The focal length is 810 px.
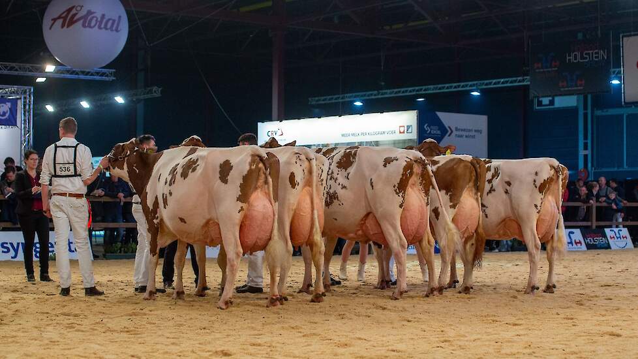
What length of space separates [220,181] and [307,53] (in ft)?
90.1

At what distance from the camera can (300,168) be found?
910 centimetres

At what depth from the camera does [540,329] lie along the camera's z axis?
727cm

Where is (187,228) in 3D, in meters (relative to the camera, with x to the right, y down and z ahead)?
(-1.44, 0.53, 8.84)

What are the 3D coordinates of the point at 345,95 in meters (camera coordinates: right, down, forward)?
(1.15, -3.65, 35.12)

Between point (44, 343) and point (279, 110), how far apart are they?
18.5 metres

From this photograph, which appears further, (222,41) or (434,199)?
(222,41)

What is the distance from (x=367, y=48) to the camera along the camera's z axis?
3525 centimetres

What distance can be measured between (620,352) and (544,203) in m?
4.76

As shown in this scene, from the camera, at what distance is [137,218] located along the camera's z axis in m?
10.0

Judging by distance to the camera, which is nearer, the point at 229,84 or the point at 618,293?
the point at 618,293

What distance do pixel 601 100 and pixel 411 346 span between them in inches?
1061

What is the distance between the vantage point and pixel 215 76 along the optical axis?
37.0m

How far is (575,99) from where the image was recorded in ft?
102

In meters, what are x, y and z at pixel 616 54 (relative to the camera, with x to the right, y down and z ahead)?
(10.85, -4.56, 29.42)

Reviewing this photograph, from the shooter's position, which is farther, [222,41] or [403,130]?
[222,41]

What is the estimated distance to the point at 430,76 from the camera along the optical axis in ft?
117

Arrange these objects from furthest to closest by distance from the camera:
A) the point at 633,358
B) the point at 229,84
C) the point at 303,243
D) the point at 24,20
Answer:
the point at 229,84
the point at 24,20
the point at 303,243
the point at 633,358

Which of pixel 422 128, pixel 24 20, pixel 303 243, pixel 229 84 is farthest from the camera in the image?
pixel 229 84

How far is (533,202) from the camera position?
10.5 metres

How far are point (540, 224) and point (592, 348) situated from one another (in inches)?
180

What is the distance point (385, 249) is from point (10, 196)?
290 inches

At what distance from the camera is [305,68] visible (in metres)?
38.6
